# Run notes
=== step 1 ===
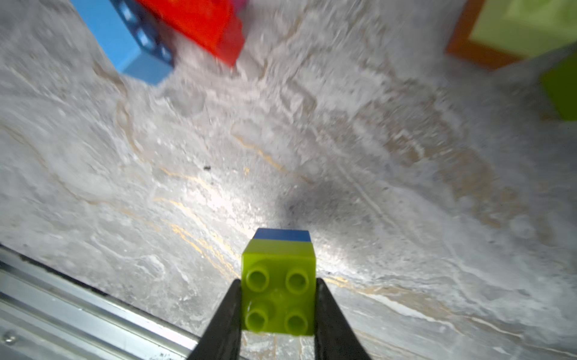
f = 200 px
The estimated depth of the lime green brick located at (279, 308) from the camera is 3.2 inches.
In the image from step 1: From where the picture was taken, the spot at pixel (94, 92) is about 5.9 inches away.
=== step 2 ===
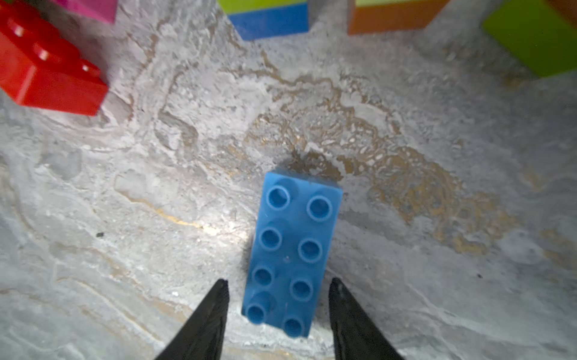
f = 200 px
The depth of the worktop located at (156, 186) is 4.5 inches.
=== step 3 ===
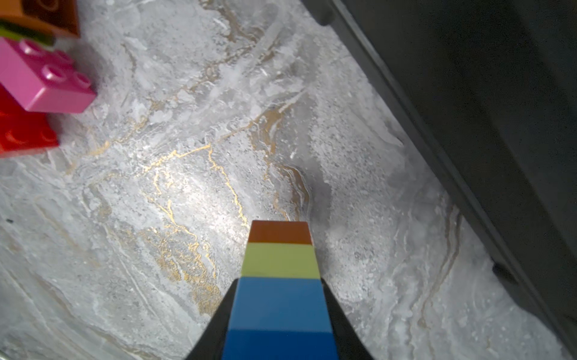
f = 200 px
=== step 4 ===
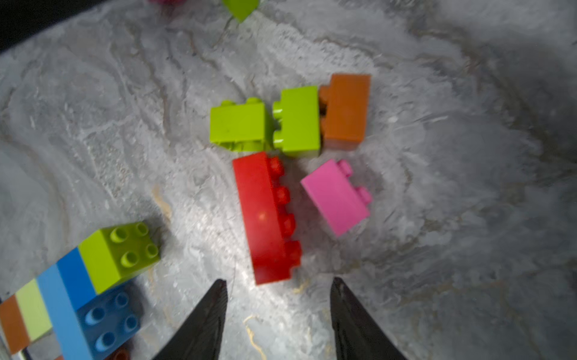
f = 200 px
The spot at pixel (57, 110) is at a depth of 6.8 inches.
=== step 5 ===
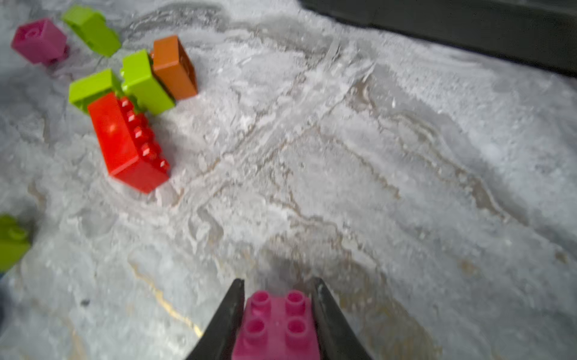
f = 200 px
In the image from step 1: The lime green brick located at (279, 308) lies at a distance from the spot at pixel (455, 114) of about 5.9 inches.
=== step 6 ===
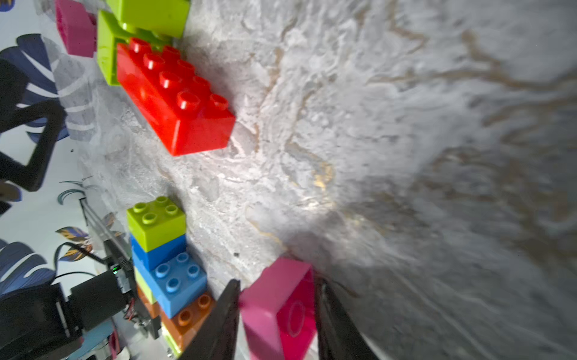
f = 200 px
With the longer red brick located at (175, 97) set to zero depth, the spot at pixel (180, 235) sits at 3.1 inches.
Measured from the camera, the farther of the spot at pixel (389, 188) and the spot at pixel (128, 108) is the spot at pixel (128, 108).
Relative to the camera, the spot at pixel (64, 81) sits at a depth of 12.9 inches.
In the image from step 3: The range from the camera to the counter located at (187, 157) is 5.9 inches.
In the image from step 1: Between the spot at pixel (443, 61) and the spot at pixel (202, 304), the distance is 9.3 inches.
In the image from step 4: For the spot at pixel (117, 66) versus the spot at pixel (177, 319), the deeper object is the spot at pixel (117, 66).
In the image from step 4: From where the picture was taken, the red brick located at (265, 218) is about 4.2 inches away.
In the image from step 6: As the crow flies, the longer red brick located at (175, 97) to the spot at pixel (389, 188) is 3.7 inches.
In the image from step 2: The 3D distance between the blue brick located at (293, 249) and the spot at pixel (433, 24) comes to 4.1 inches.
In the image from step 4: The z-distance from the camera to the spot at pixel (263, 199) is 4.2 inches.
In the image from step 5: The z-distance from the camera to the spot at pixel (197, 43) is 8.0 inches.
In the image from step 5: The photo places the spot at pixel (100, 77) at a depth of 5.9 inches.
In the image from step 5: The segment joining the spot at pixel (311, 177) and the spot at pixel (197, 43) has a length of 6.9 inches.
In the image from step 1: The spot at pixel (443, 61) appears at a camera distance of 4.9 inches.
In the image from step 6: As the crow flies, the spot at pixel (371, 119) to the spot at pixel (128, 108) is 8.4 inches.
